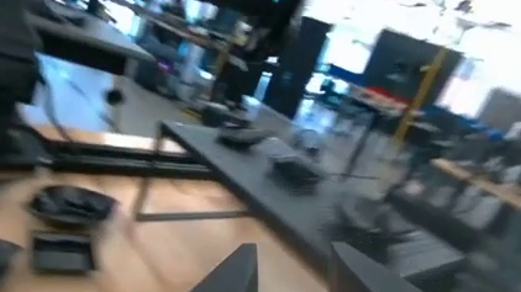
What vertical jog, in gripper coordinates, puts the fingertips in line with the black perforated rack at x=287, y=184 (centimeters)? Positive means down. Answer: 9.2
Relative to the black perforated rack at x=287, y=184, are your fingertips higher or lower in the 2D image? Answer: lower
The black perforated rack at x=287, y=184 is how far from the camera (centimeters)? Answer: 44.3
